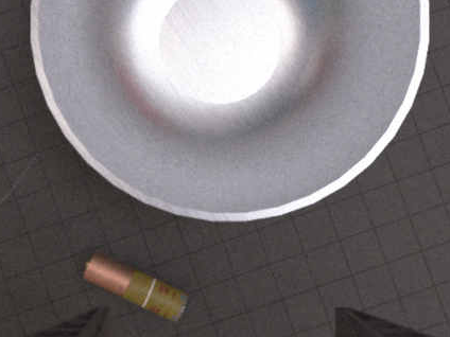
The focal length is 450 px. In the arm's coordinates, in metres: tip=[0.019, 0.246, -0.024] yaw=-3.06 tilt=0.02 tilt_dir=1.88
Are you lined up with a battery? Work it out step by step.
Battery: at (135, 286)
Spot straight below the gripper: (212, 262)
Offset right in the picture ≈ -0.038 m
Offset up in the picture ≈ -0.007 m
Picture right, in the arm's axes = (cos(yaw), sin(yaw)) = (cos(-3.06), sin(-3.06)) = (-0.997, -0.082)
Picture up, in the arm's axes = (-sin(yaw), cos(yaw)) = (0.082, -0.997)
Move = offset right × picture right + offset up × picture up = -0.038 × (-0.997, -0.082) + (-0.007) × (0.082, -0.997) = (0.037, 0.010) m
New position = tip + move = (0.019, 0.246) + (0.037, 0.010) = (0.056, 0.256) m
Distance to move = √(0.037² + 0.010²) = 0.038 m
Lined up (within 0.02 m)? 0.038 ≥ 0.02, so no
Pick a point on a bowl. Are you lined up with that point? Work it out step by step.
Bowl: at (229, 29)
Spot straight below the gripper: (212, 262)
Offset right in the picture ≈ 0.010 m
Offset up in the picture ≈ 0.118 m
Picture right, in the arm's axes = (cos(yaw), sin(yaw)) = (cos(-3.06), sin(-3.06)) = (-0.997, -0.082)
Picture up, in the arm's axes = (-sin(yaw), cos(yaw)) = (0.082, -0.997)
Move = offset right × picture right + offset up × picture up = 0.010 × (-0.997, -0.082) + 0.118 × (0.082, -0.997) = (0.000, -0.118) m
New position = tip + move = (0.019, 0.246) + (0.000, -0.118) = (0.019, 0.128) m
Distance to move = √(0.000² + (-0.118)²) = 0.118 m
Lined up (within 0.02 m)? 0.118 ≥ 0.02, so no
